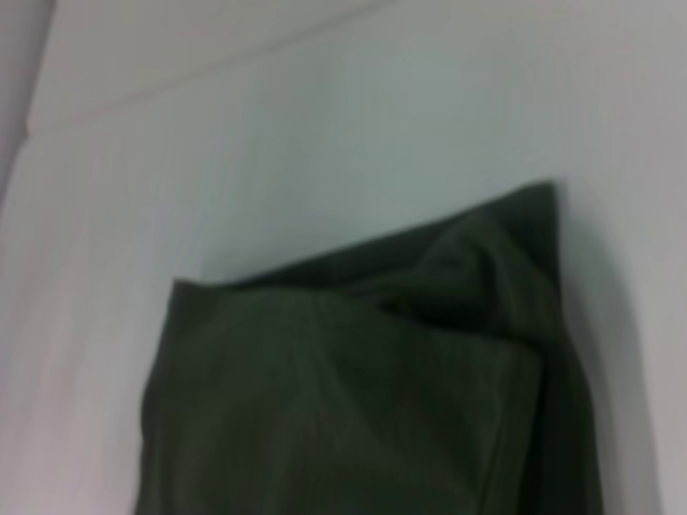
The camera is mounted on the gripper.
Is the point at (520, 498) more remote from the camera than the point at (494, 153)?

nope

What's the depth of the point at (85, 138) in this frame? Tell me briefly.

Approximately 68.7 cm.

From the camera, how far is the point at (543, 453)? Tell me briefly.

Close to 27.1 cm.

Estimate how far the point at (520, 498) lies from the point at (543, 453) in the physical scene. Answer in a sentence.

I'd say 2.1 cm.

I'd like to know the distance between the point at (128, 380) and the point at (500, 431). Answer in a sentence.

They're about 33.2 cm apart.

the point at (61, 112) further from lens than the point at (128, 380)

yep

